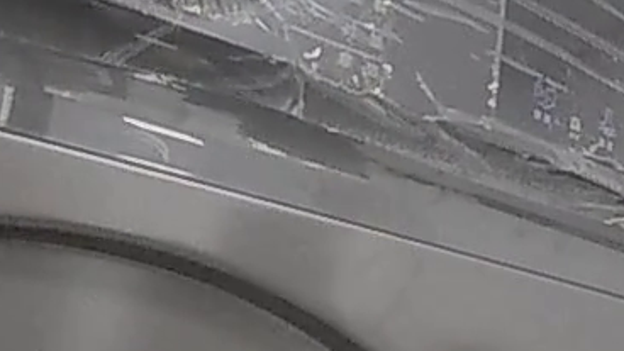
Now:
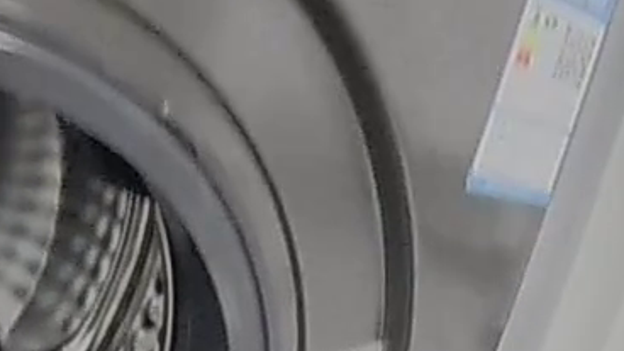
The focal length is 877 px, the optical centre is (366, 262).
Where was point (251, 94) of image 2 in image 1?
out of view
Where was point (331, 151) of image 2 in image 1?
out of view
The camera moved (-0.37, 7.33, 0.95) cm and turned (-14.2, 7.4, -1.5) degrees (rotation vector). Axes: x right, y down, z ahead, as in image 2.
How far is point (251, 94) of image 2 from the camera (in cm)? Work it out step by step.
Same point in image 1: out of view, so can't triangulate
Estimated depth ~ 31.8 cm
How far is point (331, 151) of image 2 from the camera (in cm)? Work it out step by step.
Same point in image 1: out of view, so can't triangulate
Estimated depth ~ 35.0 cm
